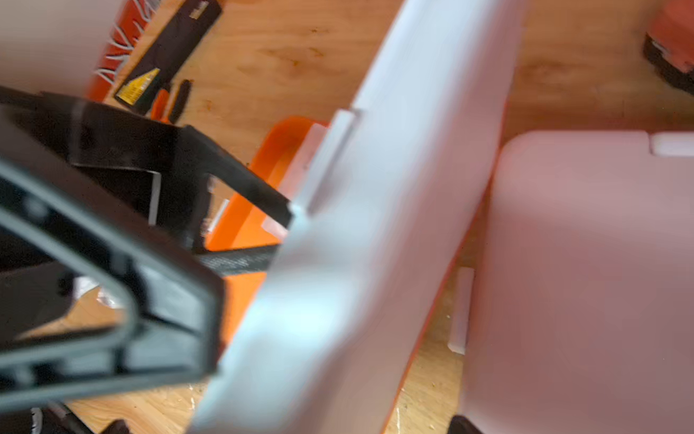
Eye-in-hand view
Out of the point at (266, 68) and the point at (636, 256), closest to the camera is the point at (636, 256).
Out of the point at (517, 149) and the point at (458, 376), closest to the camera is the point at (517, 149).
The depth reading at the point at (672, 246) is 0.196 m.
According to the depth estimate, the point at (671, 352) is 0.179 m from the camera.
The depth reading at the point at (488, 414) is 0.184 m.
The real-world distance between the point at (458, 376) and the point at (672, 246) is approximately 0.190 m.
